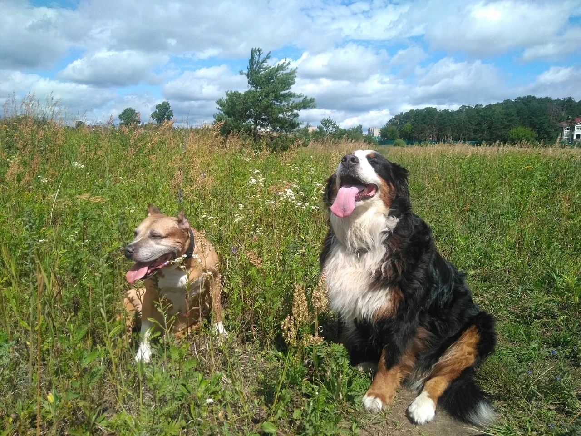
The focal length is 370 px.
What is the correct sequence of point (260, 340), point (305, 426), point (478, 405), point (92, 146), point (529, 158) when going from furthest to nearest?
1. point (529, 158)
2. point (92, 146)
3. point (260, 340)
4. point (478, 405)
5. point (305, 426)

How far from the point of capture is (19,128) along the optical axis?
5594 mm

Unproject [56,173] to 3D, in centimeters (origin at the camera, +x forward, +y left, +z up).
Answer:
(448, 286, 55)

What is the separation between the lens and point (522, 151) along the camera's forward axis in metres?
9.93

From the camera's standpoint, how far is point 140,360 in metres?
1.82

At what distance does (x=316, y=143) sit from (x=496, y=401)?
38.2 feet

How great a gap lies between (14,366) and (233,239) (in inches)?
73.2

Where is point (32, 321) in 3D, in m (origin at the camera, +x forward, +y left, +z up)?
(1.61, 1.14, -0.45)

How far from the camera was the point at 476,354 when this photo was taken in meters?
2.53

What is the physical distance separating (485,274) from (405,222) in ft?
6.77

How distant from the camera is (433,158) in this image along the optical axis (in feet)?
35.3

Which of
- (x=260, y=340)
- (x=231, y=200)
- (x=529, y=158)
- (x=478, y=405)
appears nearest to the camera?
(x=478, y=405)

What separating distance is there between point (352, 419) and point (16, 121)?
7.86m

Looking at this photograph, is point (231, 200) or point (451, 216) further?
point (451, 216)

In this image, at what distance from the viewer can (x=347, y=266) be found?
9.12ft

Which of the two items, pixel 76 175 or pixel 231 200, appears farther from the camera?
pixel 76 175

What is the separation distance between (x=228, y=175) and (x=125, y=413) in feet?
11.1

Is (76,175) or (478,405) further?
(76,175)

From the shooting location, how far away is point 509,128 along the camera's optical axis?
4919 centimetres

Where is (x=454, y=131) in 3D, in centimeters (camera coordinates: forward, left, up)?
(5172, -2316, 1220)

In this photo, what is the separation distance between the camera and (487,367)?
2654 millimetres

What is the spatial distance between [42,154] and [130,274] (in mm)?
4239

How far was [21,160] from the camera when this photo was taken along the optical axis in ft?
16.1
